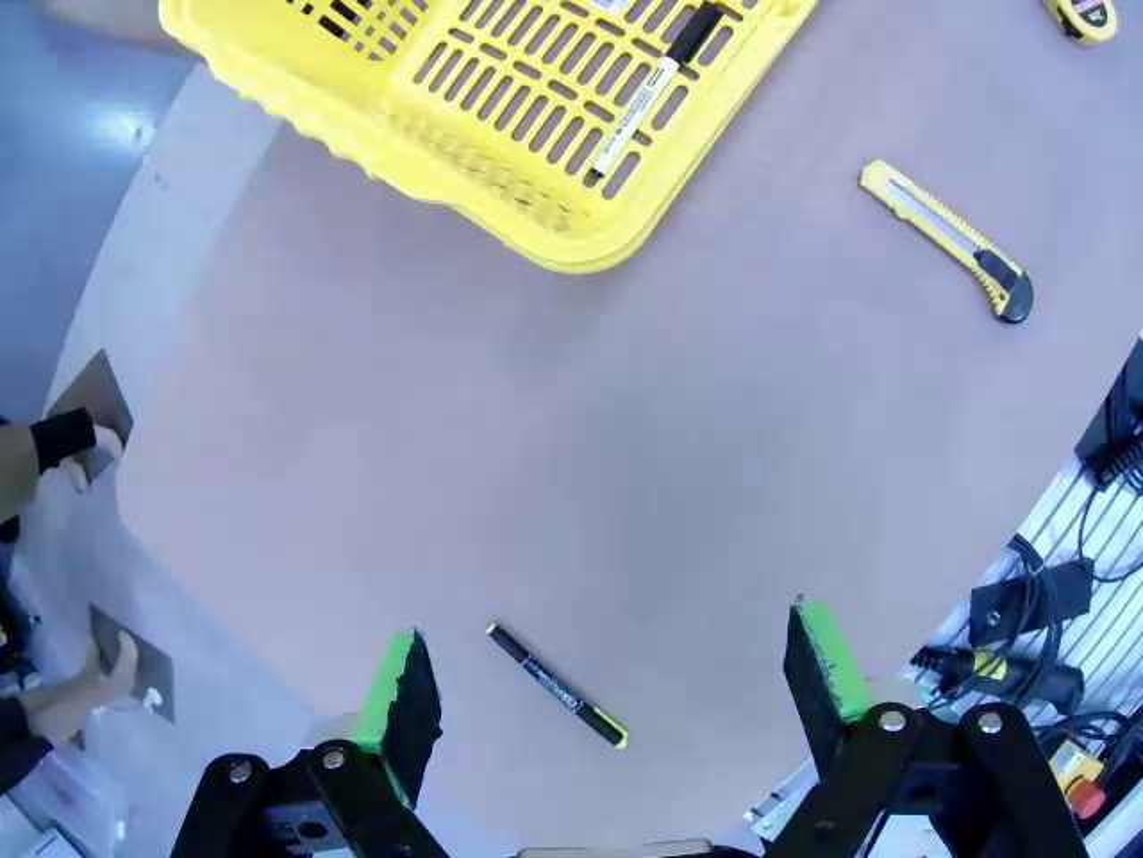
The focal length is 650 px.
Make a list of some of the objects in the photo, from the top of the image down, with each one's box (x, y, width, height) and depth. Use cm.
yellow plastic basket: [161, 0, 655, 272]; 37.3 cm
white whiteboard marker: [589, 2, 133, 177]; 34.0 cm
yellow utility knife: [861, 161, 173, 163]; 33.8 cm
black marker pen: [486, 622, 143, 127]; 43.2 cm

